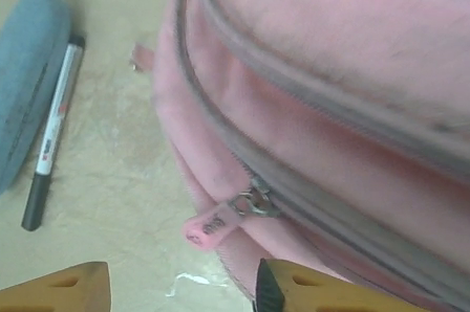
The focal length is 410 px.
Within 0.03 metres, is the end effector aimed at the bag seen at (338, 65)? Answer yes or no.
No
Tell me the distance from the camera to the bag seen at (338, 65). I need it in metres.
It's roughly 0.115 metres from the lens.
